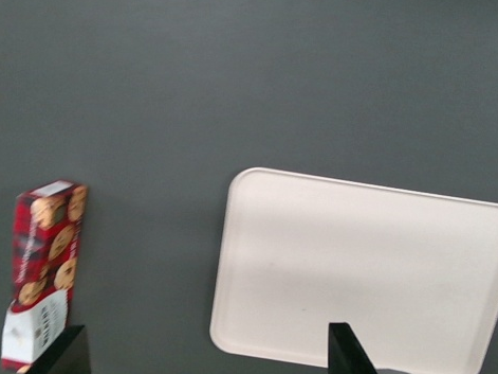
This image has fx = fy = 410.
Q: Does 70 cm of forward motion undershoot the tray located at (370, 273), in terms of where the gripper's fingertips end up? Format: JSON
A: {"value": false}
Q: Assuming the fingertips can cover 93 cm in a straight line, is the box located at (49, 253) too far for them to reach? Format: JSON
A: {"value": false}
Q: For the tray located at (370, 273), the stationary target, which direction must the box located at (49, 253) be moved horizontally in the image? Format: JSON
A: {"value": "right"}
